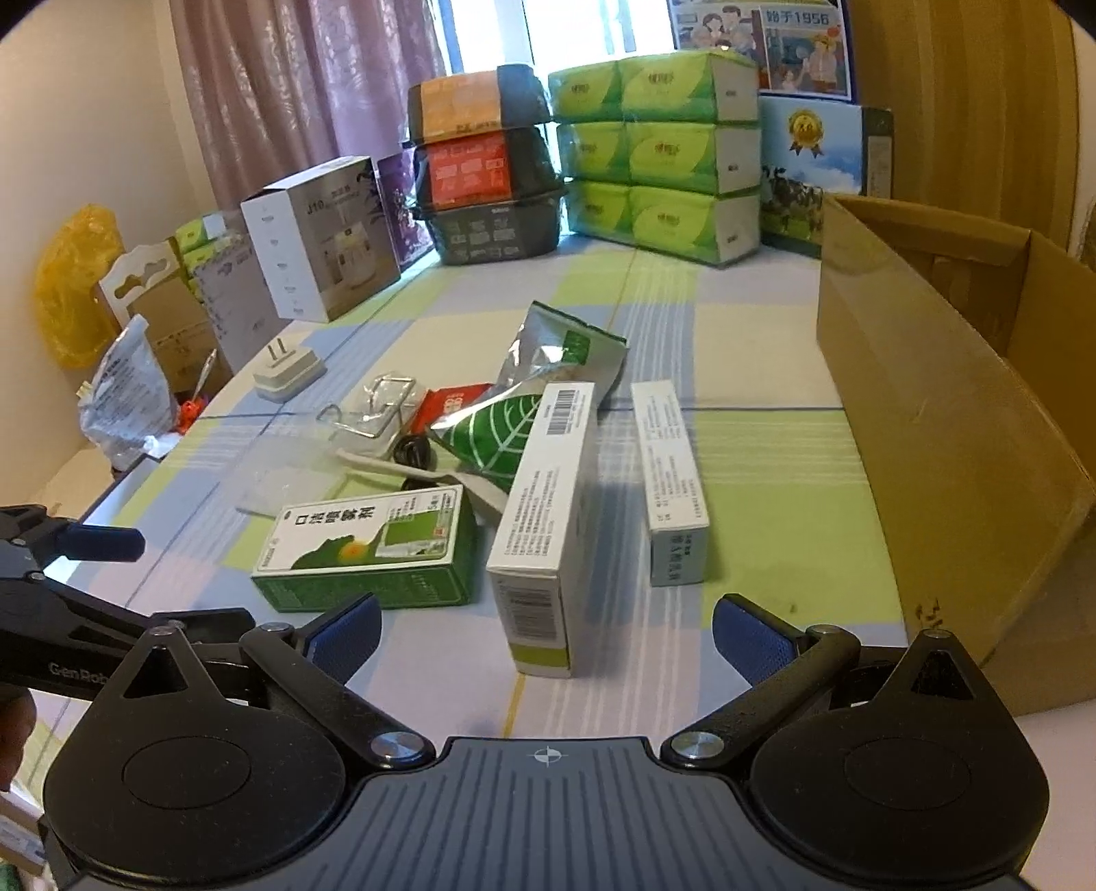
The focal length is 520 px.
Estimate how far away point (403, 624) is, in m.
0.242
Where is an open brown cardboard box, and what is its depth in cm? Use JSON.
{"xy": [946, 412], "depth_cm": 15.6}
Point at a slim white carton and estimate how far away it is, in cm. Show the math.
Position in the image: (668, 480)
Opposite edges: (643, 485), (700, 480)
Size in pixels = sqrt((700 - 643)^2 + (485 - 480)^2) = 57 px
Real size: about 2.7 cm
Depth = focal length * real size / size in pixels = 520 * 2.7 / 57 = 24.6 cm
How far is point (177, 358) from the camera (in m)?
1.034
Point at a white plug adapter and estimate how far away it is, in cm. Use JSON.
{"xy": [288, 371], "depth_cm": 44.3}
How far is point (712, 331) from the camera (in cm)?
42.0
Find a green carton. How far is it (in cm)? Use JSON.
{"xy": [374, 542], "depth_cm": 24.5}
